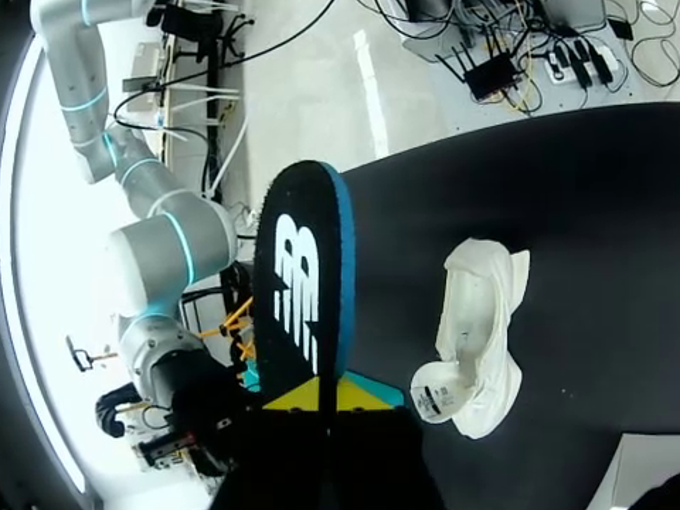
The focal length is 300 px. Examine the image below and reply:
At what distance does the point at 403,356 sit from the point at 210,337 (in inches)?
118.60

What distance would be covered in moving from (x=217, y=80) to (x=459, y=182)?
3.66m

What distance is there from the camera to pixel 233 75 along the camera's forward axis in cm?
266.1

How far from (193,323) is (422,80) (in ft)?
9.86

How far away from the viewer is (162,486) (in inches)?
90.33

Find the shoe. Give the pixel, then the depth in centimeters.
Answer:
(475, 337), 30.1 centimeters

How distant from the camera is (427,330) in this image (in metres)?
0.45

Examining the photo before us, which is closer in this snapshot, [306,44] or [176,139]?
[306,44]

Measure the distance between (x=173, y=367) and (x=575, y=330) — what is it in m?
0.44

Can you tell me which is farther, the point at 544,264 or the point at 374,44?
the point at 374,44

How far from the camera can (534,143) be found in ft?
0.96

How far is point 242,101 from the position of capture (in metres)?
2.53

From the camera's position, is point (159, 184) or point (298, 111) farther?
point (298, 111)

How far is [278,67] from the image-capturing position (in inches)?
79.74

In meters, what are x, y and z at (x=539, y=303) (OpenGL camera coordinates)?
(0.252, -0.058, -0.313)

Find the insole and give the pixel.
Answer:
(298, 281)

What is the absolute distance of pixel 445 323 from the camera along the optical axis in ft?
1.07

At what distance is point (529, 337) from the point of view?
12.76 inches

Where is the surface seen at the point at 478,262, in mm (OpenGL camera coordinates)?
(141, -7, -283)
